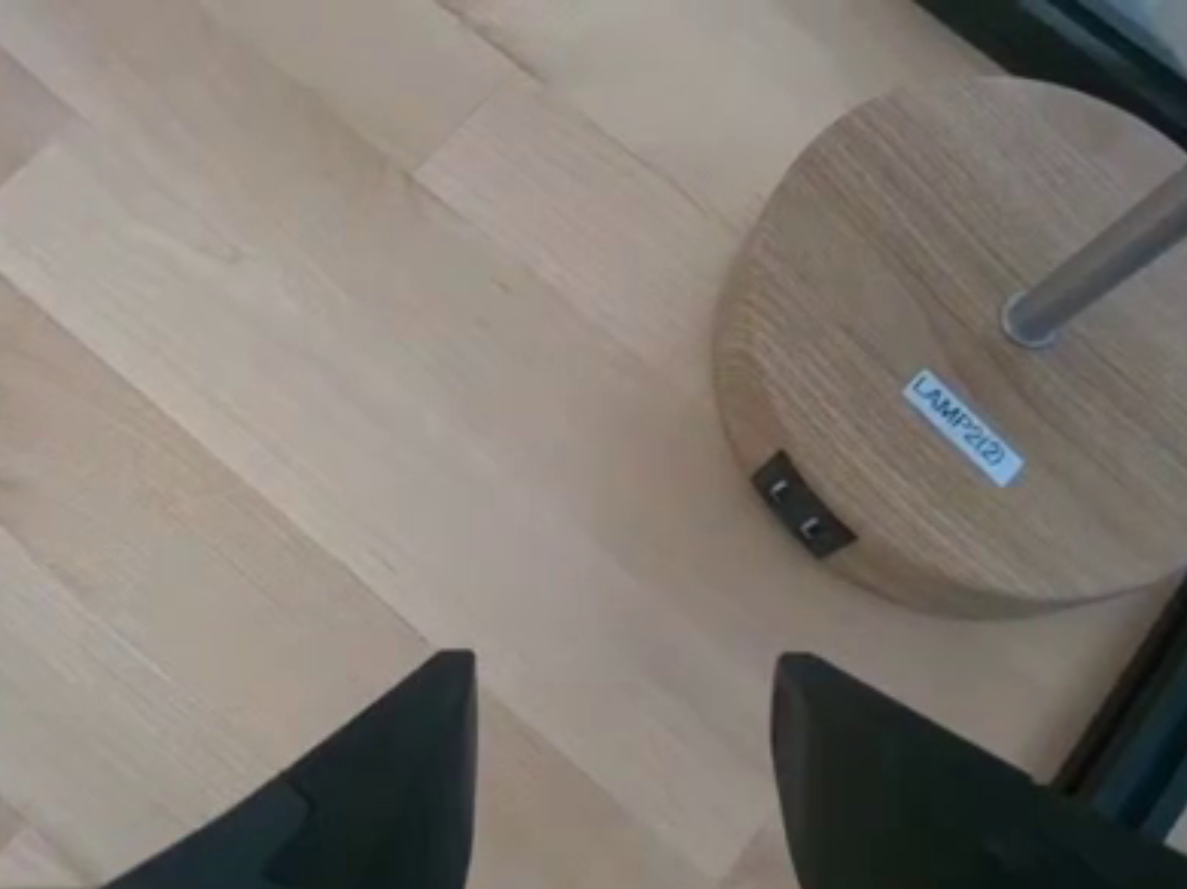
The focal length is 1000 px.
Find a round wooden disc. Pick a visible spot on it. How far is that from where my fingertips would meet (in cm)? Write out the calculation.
Where the fingertips would meet: at (641, 714), depth ≈ 10.9 cm
Round wooden disc: at (957, 184), depth ≈ 24.6 cm
Forward = object depth - fingertip depth = 24.6 - 10.9 = 13.7 cm
Right of the fingertips ≈ 9.2 cm
Down from the fingertips ≈ -10.9 cm
Distance = √(forward² + right² + down²) = √(13.7² + 9.2² + (-10.9)²) = 19.8 cm
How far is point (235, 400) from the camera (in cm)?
25.8
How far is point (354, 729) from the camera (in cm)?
8.4
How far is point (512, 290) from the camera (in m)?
0.27
